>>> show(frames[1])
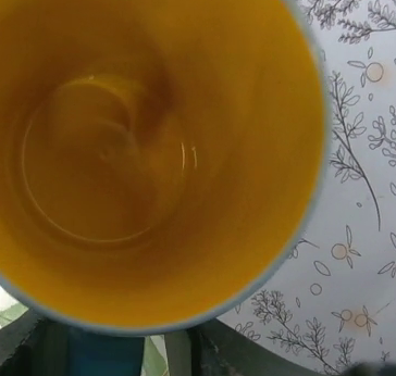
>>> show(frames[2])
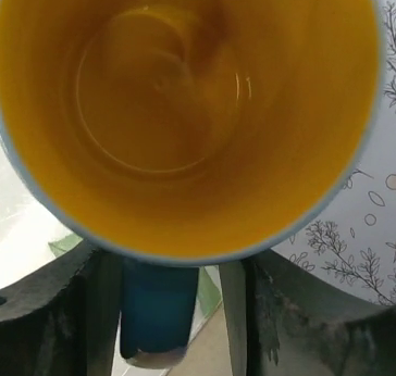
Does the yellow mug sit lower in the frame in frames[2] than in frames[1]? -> no
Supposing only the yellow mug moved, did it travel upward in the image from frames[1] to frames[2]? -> yes
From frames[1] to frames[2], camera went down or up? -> down
